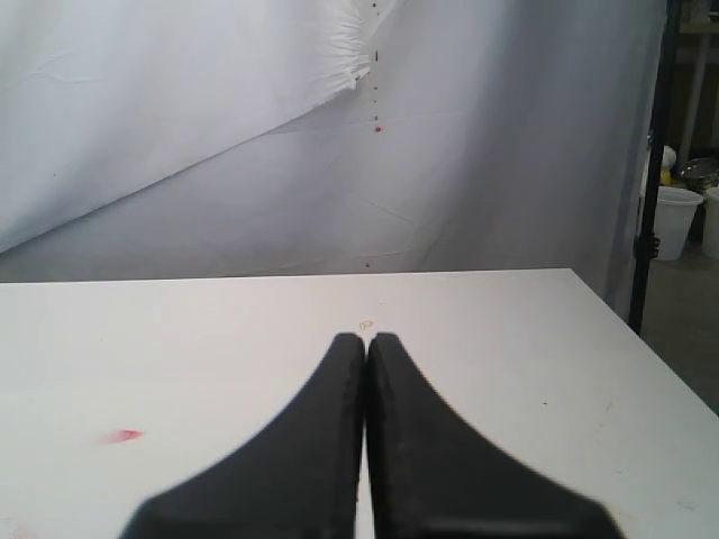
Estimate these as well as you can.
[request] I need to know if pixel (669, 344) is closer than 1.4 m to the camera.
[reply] no
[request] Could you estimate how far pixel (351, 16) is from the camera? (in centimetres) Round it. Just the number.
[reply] 86
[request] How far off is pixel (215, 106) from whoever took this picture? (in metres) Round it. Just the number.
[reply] 0.94
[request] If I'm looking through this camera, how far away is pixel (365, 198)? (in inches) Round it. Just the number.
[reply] 41
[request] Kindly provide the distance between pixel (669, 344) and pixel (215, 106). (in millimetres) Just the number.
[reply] 1837
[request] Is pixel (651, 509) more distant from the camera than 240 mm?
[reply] yes
